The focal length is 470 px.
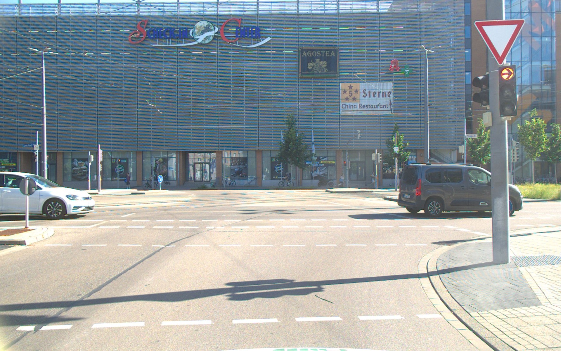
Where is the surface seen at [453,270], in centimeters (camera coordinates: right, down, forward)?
(272, 150, 763)

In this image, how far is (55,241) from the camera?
33.3ft

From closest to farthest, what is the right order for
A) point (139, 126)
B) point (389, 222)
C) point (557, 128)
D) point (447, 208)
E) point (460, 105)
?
point (389, 222)
point (447, 208)
point (557, 128)
point (139, 126)
point (460, 105)

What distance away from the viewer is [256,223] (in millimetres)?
14060

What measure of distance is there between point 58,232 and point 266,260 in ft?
19.8

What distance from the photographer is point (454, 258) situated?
862 cm

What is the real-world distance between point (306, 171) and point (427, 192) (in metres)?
46.9

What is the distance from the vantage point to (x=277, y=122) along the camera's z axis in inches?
2462

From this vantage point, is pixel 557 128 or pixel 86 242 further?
pixel 557 128

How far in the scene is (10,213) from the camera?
47.9 feet

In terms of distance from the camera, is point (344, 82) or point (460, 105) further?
point (460, 105)

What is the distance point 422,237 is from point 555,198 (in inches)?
656

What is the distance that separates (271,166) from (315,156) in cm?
982

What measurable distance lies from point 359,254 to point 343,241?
5.37ft

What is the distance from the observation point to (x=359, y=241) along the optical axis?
1071 cm

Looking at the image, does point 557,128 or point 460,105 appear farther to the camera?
point 460,105

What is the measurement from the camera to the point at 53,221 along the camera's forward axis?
14.1m

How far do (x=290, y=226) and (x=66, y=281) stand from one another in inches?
288

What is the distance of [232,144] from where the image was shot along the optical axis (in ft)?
206

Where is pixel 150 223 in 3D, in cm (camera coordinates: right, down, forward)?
(-395, 141, 1381)

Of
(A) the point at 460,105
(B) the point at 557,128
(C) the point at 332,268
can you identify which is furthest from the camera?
(A) the point at 460,105

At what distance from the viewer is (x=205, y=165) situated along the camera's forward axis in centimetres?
6543

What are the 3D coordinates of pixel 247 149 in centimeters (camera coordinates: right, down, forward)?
(-493, -297, 6268)
